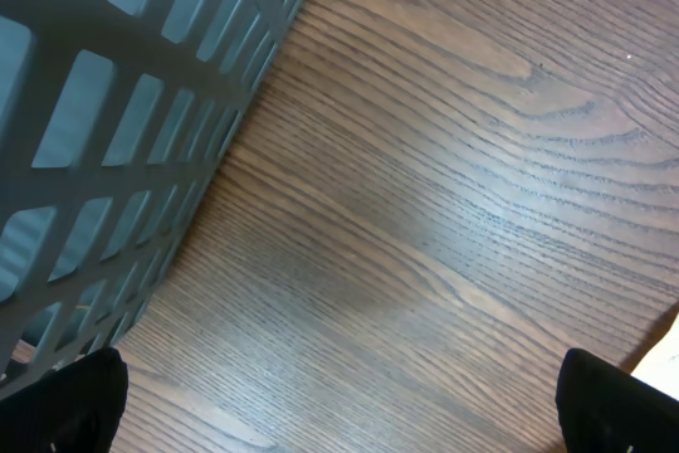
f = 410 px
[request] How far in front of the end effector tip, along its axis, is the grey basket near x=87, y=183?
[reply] about 1.1 inches
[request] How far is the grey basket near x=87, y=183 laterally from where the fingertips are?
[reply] left by 2.5 inches
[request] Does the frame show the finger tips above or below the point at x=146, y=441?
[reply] above
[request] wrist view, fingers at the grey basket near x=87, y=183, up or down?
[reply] up
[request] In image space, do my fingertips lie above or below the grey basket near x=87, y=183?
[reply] below
